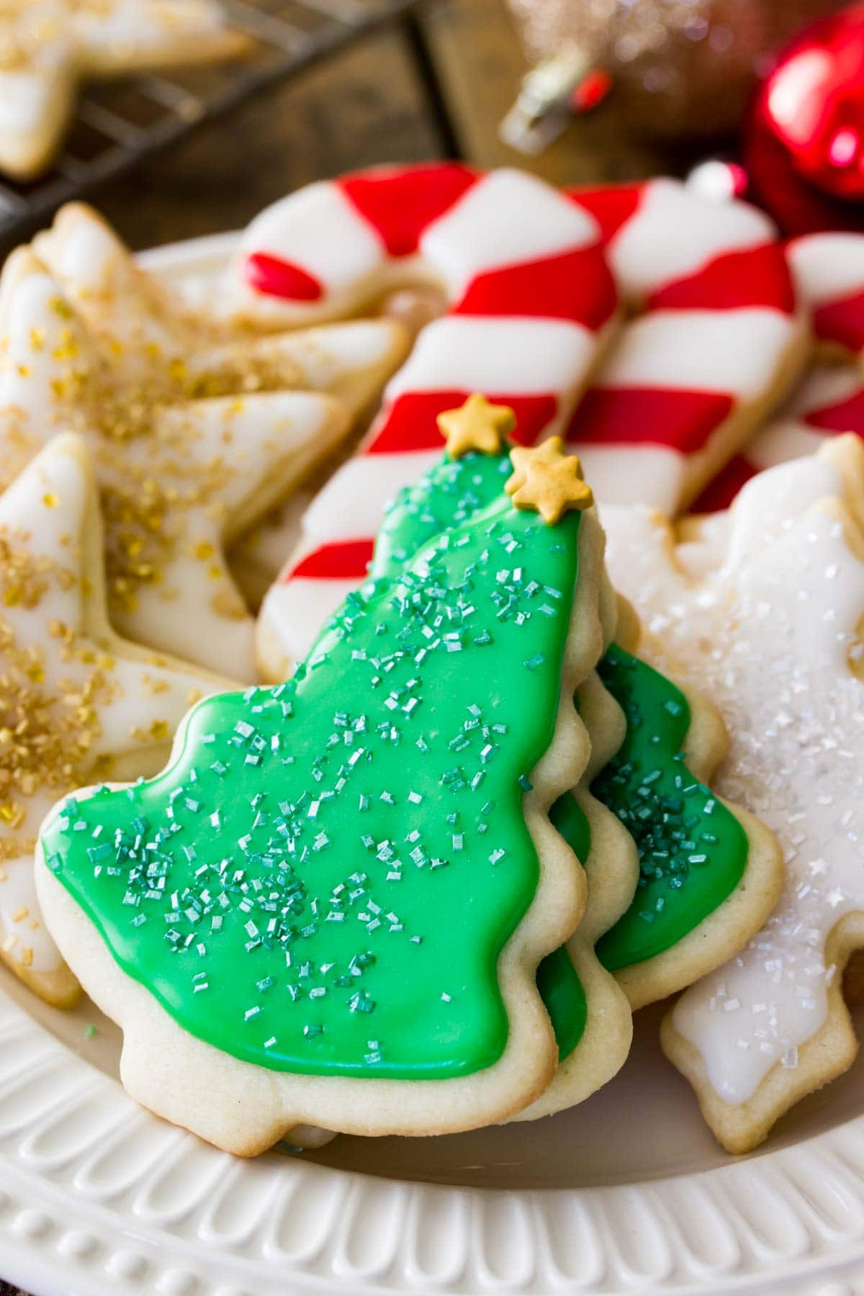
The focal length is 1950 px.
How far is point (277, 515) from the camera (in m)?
0.302
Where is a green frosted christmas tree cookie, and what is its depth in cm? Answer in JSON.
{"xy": [354, 855], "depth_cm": 22.9}
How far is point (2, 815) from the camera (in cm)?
25.1
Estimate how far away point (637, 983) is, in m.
0.242
